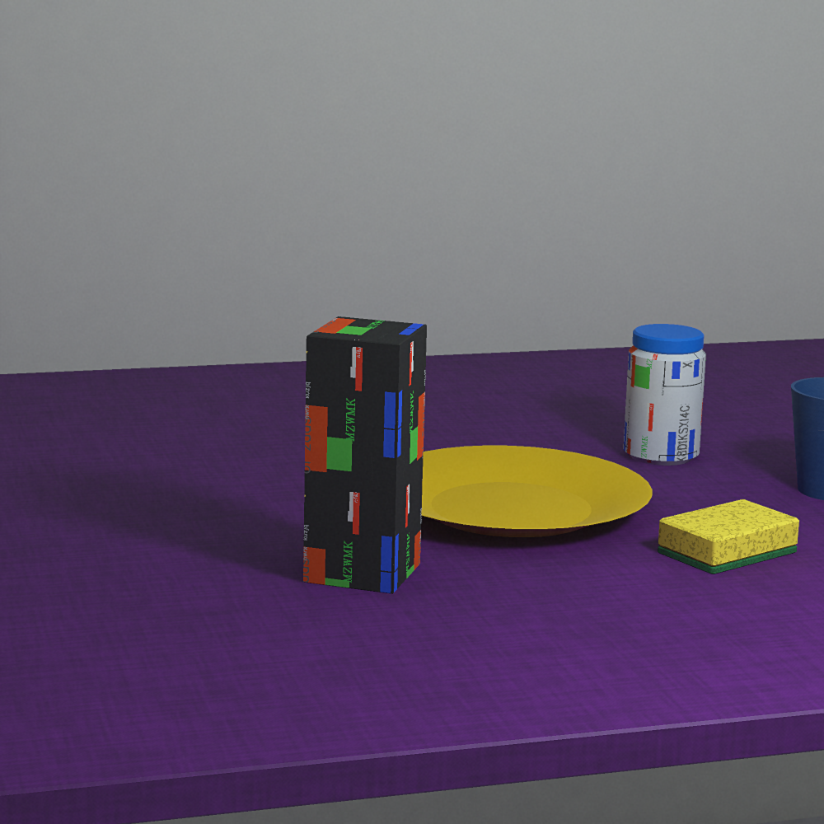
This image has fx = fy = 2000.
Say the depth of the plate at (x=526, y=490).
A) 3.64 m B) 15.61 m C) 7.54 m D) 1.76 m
D
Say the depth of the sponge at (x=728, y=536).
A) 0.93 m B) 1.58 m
B
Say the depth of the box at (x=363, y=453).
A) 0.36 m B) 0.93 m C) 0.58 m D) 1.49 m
D
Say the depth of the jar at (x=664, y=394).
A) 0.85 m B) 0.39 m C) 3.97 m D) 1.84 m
D
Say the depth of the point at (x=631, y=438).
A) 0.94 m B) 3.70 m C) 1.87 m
C
